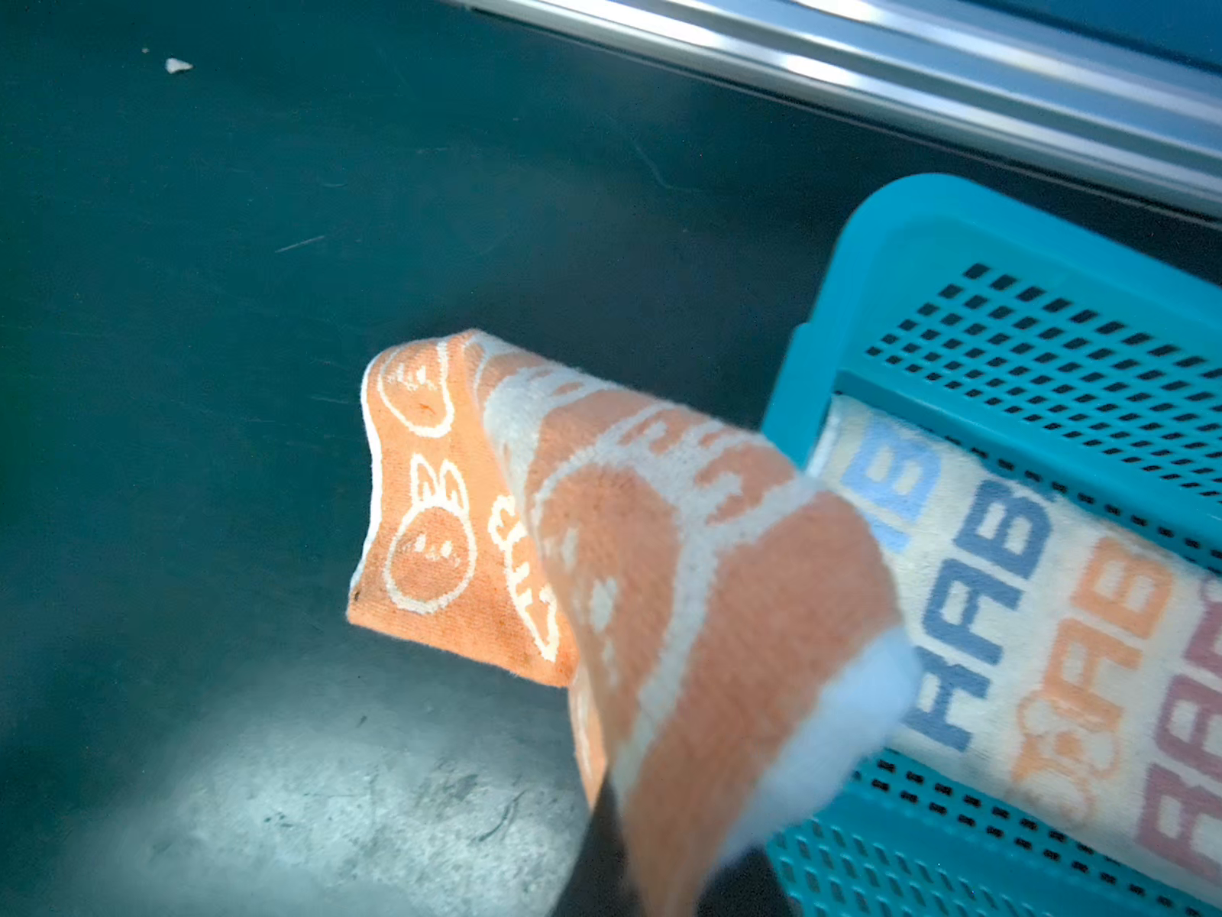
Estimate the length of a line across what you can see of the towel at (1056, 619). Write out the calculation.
Actual size ≈ 13.2 cm
Edge pixels: (974, 786), (1104, 522)
Size in the image = sqrt((1104 - 974)^2 + (786 - 522)^2) = 294 px
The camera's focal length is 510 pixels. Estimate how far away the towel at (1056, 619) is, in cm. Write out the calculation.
Depth = focal length * actual size / size in the image = 510 * 13.2 / 294 = 22.9 cm
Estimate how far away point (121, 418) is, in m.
0.245
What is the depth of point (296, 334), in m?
0.252
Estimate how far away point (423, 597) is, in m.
0.220
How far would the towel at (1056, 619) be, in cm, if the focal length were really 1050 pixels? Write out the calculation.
Depth = focal length * actual size / size in the image = 1050 * 13.2 / 294 = 47.1 cm
